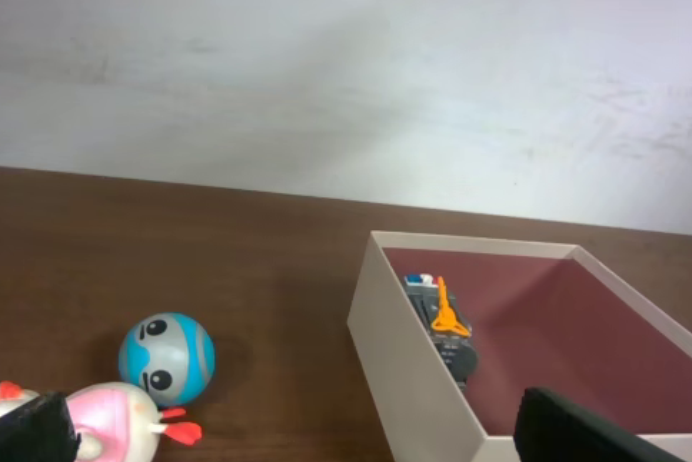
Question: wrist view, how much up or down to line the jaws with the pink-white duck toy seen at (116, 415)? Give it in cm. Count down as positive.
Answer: 10.6

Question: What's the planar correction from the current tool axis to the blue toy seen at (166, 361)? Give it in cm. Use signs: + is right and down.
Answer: (-7.8, 10.5)

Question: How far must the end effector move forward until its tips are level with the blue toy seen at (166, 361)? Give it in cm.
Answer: 14.3

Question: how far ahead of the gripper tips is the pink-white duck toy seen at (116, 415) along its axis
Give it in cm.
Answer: 10.2

